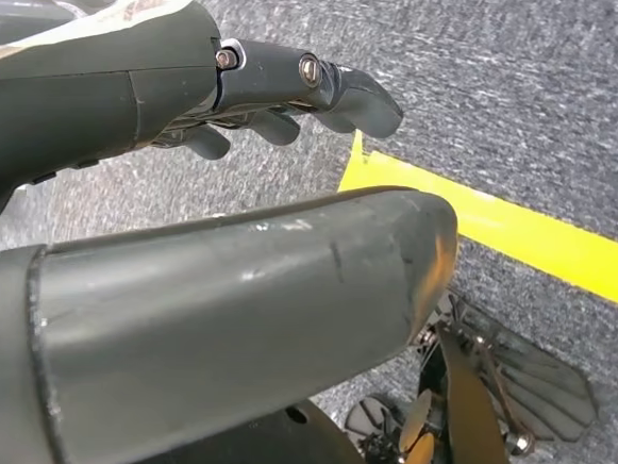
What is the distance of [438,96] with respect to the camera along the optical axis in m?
0.673

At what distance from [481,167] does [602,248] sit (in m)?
0.171

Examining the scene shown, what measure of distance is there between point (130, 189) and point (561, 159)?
97.0 centimetres

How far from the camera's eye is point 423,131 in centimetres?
68.4

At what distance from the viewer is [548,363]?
570mm

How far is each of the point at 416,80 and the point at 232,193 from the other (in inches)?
16.96

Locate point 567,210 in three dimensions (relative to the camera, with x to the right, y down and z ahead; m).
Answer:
(0.309, -0.026, 0.577)

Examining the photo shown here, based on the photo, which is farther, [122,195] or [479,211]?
[122,195]

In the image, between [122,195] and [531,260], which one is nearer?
[531,260]

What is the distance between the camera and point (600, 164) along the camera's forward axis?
0.559m

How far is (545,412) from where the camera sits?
56.4 centimetres

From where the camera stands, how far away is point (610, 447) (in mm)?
543

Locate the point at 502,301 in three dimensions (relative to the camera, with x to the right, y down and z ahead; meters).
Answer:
(0.247, 0.090, 0.612)

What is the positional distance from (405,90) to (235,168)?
1.275 feet

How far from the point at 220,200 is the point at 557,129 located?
62.5cm

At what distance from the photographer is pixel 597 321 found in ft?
1.818

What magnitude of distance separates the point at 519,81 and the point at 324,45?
32.1 cm

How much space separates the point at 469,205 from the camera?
64.1 cm

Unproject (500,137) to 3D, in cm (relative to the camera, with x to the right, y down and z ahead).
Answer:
(24.8, -12.3, 62.2)

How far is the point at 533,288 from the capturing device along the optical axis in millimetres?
593

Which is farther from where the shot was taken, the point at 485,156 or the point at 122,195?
the point at 122,195
